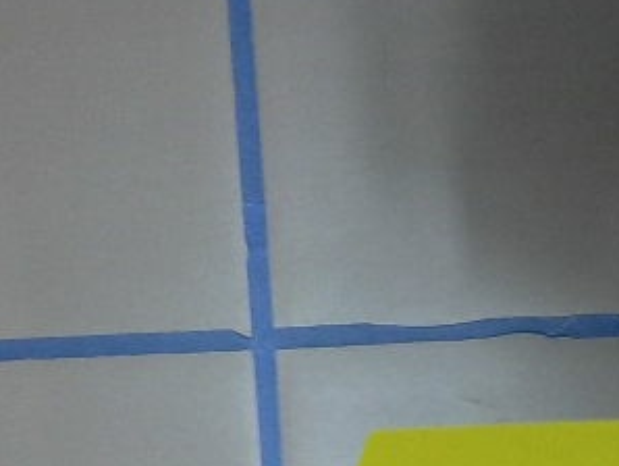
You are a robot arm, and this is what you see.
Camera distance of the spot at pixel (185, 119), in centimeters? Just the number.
42.7
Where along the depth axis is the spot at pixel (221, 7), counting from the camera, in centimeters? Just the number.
41.9
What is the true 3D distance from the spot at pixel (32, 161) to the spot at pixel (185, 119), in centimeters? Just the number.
7.0
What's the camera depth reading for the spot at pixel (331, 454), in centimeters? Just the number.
43.6
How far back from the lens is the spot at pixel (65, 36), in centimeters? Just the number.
43.0
